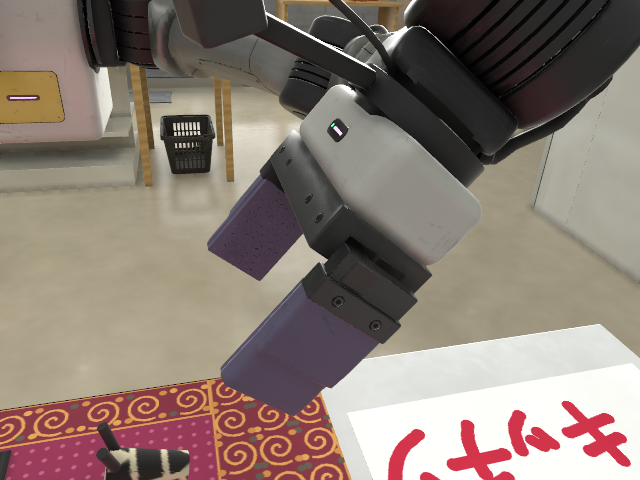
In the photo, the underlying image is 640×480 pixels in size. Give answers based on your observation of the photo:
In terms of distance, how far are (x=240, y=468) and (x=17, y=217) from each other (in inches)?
93.53

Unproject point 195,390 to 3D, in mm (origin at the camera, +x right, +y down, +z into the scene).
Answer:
(-140, 170, 583)

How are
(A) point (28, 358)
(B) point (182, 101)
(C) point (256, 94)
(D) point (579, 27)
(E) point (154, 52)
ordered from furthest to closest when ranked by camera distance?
1. (C) point (256, 94)
2. (B) point (182, 101)
3. (A) point (28, 358)
4. (E) point (154, 52)
5. (D) point (579, 27)

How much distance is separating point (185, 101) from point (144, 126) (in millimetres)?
1878

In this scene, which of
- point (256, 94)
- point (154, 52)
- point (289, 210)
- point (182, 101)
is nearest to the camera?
point (289, 210)

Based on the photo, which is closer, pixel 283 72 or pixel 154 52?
pixel 283 72

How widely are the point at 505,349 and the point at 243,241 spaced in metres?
0.496

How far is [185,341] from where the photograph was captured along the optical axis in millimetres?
1712

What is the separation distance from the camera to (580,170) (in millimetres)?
2416

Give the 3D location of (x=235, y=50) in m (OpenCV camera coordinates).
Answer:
(-0.095, -0.213, 0.582)

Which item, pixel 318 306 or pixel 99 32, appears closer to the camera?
pixel 318 306

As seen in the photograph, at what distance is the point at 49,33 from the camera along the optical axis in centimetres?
68.1

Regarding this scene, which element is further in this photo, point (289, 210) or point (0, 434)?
point (0, 434)

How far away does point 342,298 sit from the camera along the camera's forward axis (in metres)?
0.185

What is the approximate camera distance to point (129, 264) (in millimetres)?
2112

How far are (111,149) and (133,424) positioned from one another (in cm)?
270.1

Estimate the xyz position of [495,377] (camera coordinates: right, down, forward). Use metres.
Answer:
(0.212, 0.166, 0.624)

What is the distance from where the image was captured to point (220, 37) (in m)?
0.164

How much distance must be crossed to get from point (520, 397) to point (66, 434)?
49.3cm

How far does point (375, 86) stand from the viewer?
20.2cm

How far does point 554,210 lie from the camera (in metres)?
2.611

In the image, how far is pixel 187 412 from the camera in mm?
555

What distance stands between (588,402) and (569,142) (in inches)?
85.52
